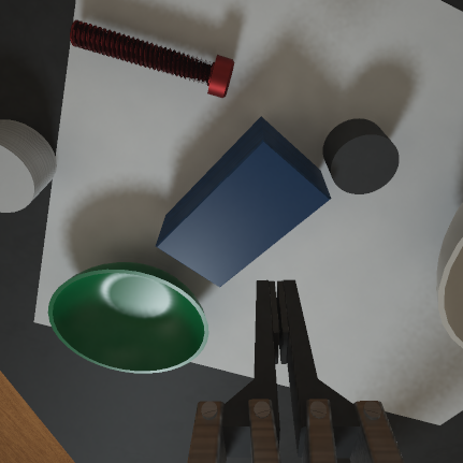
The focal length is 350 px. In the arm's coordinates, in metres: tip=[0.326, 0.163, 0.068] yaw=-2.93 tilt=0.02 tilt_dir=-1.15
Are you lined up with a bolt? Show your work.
Bolt: pixel (153, 56)
Going straight down, the gripper lands at: (269, 227)
Offset right in the image ≈ -0.053 m
Offset up in the image ≈ 0.086 m
Image right, in the arm's axes = (cos(yaw), sin(yaw)) = (cos(-2.93), sin(-2.93)) = (-0.978, -0.210)
Image up, in the arm's axes = (-sin(yaw), cos(yaw)) = (0.210, -0.978)
Move = offset right × image right + offset up × image up = -0.053 × (-0.978, -0.210) + 0.086 × (0.210, -0.978) = (0.070, -0.073) m
Goal = tip + move = (0.326, 0.163) + (0.070, -0.073) = (0.396, 0.090) m
Length of the move = √(0.070² + (-0.073)²) = 0.101 m
Lined up (within 0.02 m)? 0.101 ≥ 0.02, so no
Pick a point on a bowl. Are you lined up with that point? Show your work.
Bowl: pixel (129, 318)
Going straight down, the gripper lands at: (269, 227)
Offset right in the image ≈ -0.108 m
Offset up in the image ≈ -0.109 m
Image right, in the arm's axes = (cos(yaw), sin(yaw)) = (cos(-2.93), sin(-2.93)) = (-0.978, -0.210)
Image up, in the arm's axes = (-sin(yaw), cos(yaw)) = (0.210, -0.978)
Move = offset right × image right + offset up × image up = -0.108 × (-0.978, -0.210) + (-0.109) × (0.210, -0.978) = (0.083, 0.129) m
Goal = tip + move = (0.326, 0.163) + (0.083, 0.129) = (0.409, 0.292) m
Length of the move = √(0.083² + 0.129²) = 0.153 m
Lined up (within 0.02 m)? 0.153 ≥ 0.02, so no
